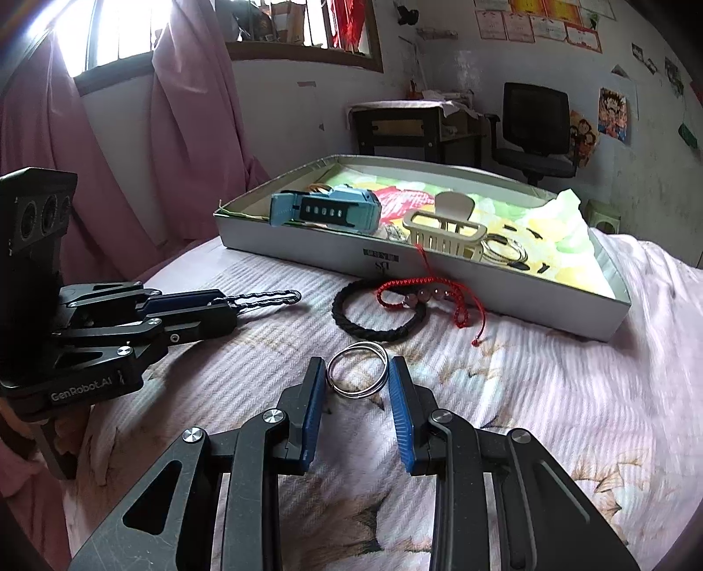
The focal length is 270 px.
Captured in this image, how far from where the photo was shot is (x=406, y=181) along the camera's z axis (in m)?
0.358

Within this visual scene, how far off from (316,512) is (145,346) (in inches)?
3.79

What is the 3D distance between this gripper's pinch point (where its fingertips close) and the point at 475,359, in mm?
65

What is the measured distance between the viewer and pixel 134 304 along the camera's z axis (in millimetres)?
129

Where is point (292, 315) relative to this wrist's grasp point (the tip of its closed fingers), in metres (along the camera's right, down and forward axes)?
(-0.036, -0.026, 0.023)

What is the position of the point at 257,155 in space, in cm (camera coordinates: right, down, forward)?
(-29.1, -42.8, 70.2)

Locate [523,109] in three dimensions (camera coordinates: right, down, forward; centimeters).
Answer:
(104.6, -115.6, 111.3)

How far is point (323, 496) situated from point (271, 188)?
0.297 m

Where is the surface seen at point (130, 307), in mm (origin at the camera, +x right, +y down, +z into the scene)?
(-140, 7, 126)

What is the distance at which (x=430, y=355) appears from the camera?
132 millimetres

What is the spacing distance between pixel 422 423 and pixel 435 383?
4.8 cm

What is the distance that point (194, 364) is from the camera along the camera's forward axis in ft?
0.390

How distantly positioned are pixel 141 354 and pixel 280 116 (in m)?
0.889

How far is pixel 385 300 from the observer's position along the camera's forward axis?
0.166 m

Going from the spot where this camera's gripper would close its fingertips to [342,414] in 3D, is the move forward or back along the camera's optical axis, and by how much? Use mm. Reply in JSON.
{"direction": "back", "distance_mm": 23}

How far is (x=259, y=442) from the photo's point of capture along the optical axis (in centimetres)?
6.3

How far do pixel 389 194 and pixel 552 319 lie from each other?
9.33 inches

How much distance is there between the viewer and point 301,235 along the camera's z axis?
0.602 ft

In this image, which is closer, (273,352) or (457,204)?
(273,352)

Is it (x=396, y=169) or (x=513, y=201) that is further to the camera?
(x=396, y=169)

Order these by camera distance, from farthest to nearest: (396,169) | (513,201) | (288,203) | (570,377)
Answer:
(396,169)
(513,201)
(288,203)
(570,377)

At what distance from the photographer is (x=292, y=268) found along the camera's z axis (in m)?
0.198

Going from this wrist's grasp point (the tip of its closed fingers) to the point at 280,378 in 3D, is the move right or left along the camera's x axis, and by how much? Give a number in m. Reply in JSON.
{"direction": "left", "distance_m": 0.035}

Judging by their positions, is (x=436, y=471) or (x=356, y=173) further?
(x=356, y=173)

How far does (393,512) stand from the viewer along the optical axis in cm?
7.4

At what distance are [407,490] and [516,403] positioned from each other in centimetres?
7.0

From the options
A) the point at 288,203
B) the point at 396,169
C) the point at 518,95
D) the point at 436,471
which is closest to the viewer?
the point at 436,471
